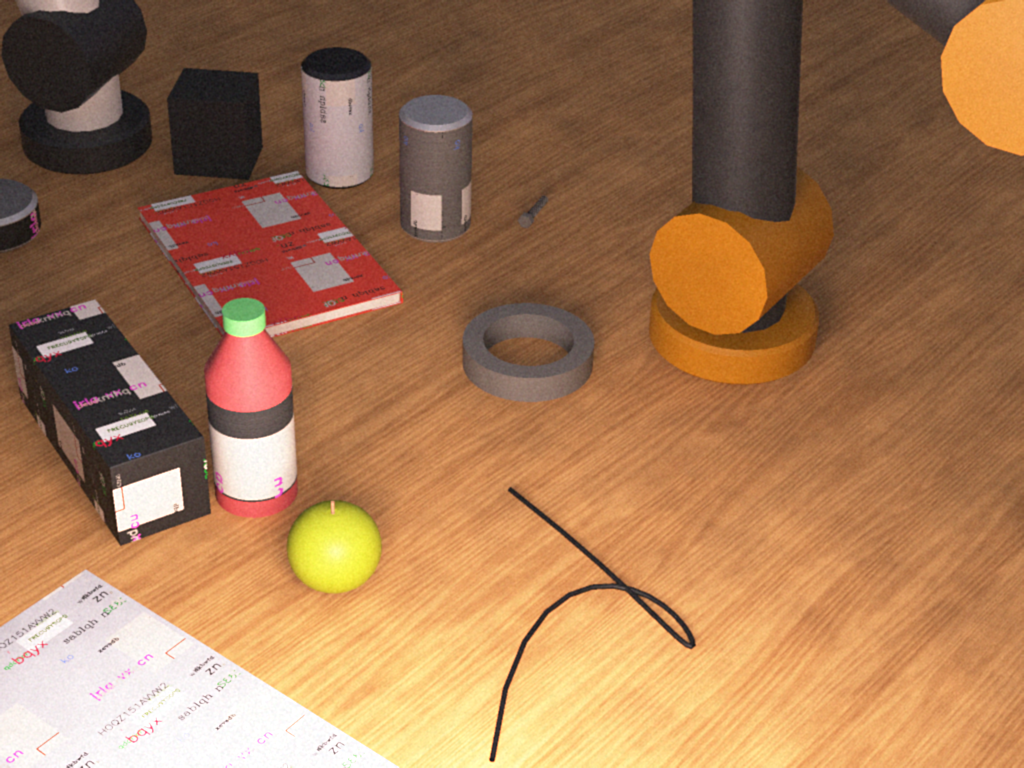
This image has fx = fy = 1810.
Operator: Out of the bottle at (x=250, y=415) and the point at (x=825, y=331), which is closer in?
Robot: The bottle at (x=250, y=415)
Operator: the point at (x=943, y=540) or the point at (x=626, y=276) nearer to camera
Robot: The point at (x=943, y=540)
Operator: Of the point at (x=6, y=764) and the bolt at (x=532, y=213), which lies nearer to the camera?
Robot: The point at (x=6, y=764)
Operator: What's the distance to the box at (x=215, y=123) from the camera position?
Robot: Approx. 5.7 ft
